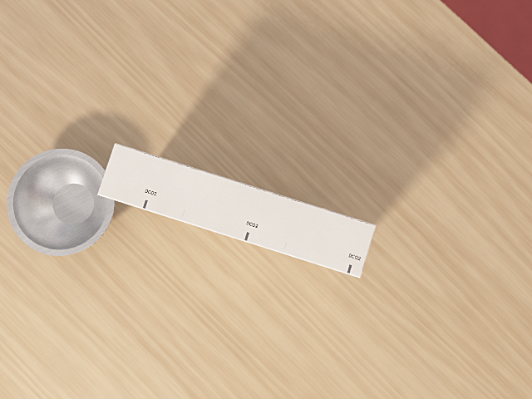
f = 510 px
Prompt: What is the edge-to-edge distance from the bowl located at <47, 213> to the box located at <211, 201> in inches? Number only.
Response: 0.5

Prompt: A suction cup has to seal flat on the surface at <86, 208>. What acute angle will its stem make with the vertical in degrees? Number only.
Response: 0

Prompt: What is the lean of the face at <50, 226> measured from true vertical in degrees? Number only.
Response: 49

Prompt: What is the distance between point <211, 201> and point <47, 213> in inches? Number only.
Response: 7.2

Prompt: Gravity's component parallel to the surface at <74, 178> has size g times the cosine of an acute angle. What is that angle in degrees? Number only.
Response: 53

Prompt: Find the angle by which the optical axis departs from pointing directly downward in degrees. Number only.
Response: 4

